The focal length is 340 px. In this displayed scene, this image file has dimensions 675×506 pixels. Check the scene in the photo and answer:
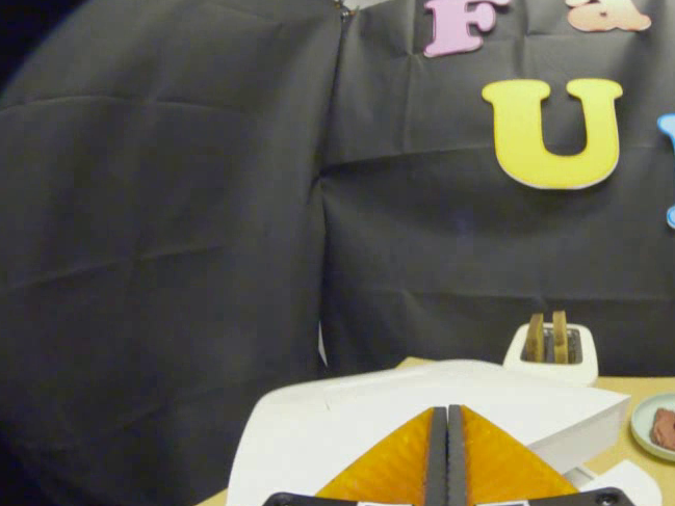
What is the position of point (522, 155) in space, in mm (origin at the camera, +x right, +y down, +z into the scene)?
(417, -272, 660)

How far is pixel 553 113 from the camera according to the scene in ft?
2.005

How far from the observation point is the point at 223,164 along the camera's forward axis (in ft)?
2.778

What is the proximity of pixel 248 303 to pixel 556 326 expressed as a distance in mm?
765

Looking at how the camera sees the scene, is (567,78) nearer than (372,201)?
Yes

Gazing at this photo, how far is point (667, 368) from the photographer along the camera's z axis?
0.438 m

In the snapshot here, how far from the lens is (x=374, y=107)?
965 millimetres

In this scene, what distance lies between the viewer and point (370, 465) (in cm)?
8.8

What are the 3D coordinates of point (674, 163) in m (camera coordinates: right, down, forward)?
(0.701, -0.248, 0.414)

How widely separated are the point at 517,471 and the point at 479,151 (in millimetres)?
814

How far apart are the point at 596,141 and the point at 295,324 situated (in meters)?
1.005

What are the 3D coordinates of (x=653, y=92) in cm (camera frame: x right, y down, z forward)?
(68.8, -46.7, 42.2)

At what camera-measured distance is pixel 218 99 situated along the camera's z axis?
0.809 m

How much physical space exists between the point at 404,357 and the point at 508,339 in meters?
0.318

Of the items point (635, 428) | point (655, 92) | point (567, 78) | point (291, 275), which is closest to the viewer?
point (635, 428)

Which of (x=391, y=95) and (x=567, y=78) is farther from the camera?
(x=391, y=95)

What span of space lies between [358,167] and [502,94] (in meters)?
0.488

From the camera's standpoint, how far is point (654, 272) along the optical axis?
0.470m

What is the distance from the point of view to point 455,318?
0.799 meters

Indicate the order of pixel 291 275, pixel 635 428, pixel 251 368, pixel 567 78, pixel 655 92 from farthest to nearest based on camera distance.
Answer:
pixel 291 275, pixel 251 368, pixel 567 78, pixel 655 92, pixel 635 428

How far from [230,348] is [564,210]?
0.933 meters

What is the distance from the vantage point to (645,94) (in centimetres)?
44.0

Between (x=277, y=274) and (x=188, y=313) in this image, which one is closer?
(x=188, y=313)
